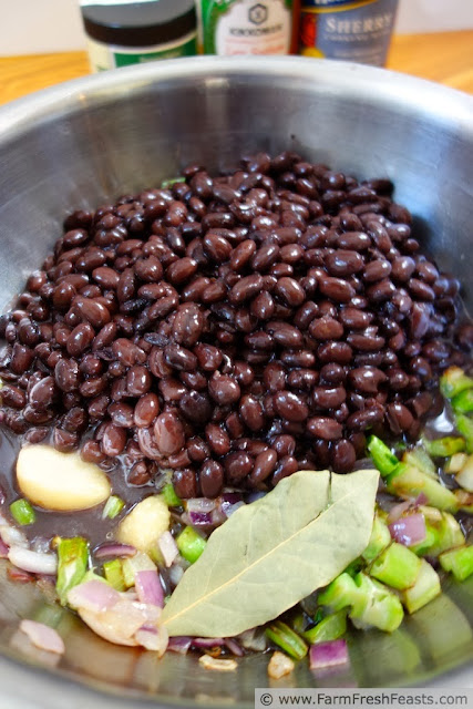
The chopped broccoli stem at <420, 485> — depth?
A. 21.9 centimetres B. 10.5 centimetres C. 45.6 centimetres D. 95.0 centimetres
A. 21.9 centimetres
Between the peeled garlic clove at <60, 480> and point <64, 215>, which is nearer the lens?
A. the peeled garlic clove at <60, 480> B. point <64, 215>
A. the peeled garlic clove at <60, 480>
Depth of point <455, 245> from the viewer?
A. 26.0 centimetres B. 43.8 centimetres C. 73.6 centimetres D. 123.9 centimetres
A. 26.0 centimetres
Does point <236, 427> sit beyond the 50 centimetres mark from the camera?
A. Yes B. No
B. No
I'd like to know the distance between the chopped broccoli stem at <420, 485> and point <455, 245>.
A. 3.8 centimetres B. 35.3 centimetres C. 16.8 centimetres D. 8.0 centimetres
D. 8.0 centimetres
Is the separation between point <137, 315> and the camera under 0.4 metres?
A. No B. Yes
B. Yes
